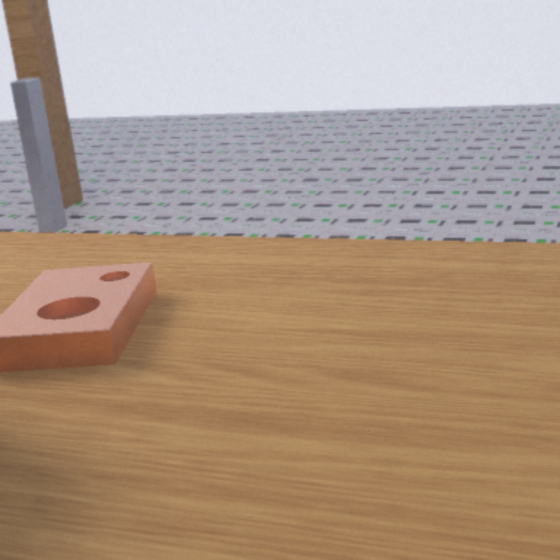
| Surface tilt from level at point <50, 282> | 0 degrees |
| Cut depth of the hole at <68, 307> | 0.8 cm |
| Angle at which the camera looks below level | 19 degrees |
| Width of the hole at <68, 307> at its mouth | 3.0 cm |
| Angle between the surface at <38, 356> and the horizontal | 90 degrees |
